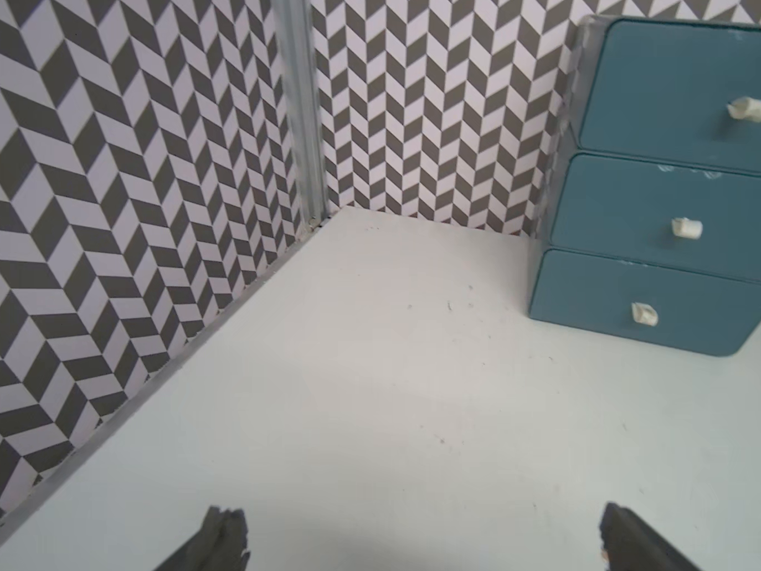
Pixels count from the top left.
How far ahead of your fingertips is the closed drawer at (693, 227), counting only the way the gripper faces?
209 mm
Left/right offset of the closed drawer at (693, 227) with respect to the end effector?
right 219 mm
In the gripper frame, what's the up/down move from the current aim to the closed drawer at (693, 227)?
up 10 mm
